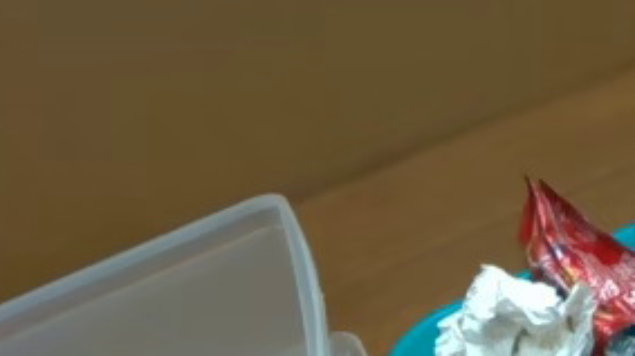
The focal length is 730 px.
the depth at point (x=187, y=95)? Approximately 60.9 centimeters.
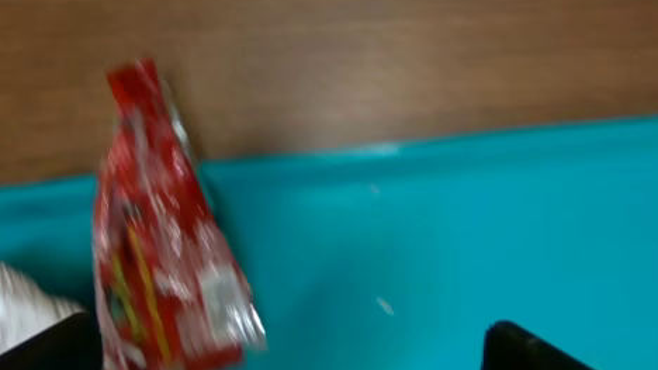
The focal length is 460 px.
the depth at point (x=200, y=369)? Approximately 19.2 centimeters.
